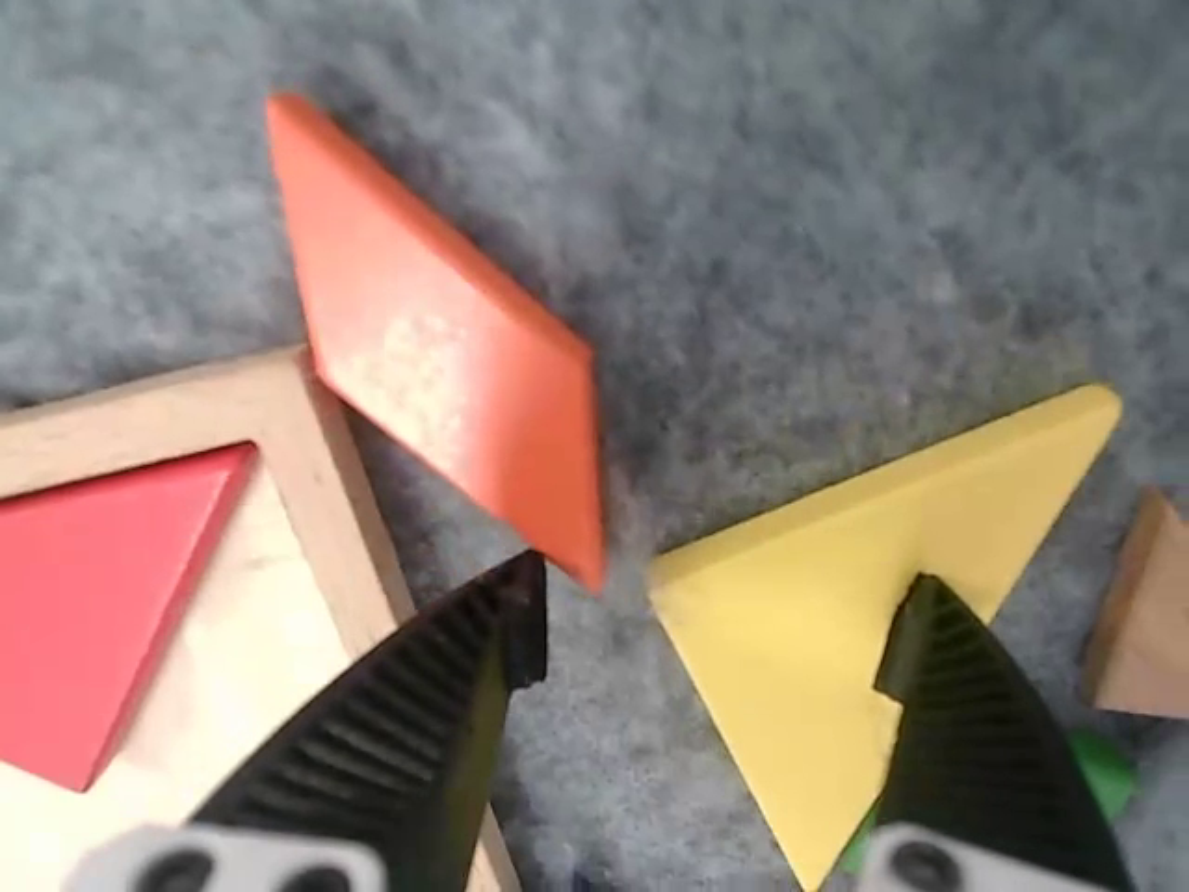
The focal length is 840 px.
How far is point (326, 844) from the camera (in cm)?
7.4
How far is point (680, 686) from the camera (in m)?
0.138
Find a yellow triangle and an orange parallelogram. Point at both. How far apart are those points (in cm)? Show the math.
Yellow triangle: pixel (864, 586), depth ≈ 12.4 cm
Orange parallelogram: pixel (448, 359), depth ≈ 10.8 cm
Offset in the image plane ≈ 6.7 cm
Depth offset = 12.4 - 10.8 = 1.6 cm
Distance = √(offset in the image plane² + depth offset²) = √(6.7² + 1.6²) = 6.9 cm
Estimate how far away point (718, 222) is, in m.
0.109
